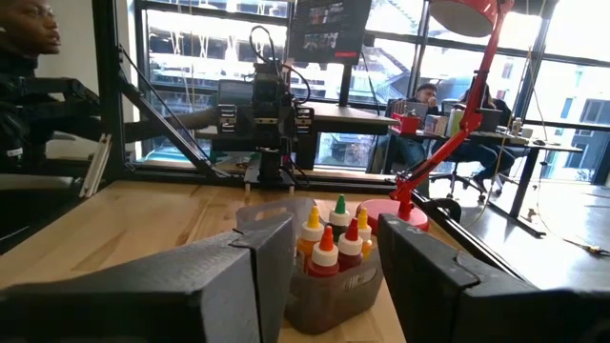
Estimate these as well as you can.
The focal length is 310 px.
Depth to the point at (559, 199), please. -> It's roughly 3.50 m from the lens.
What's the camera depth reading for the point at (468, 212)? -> The camera is 2.98 m from the point at (468, 212).
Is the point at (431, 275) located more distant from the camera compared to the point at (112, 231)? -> No.
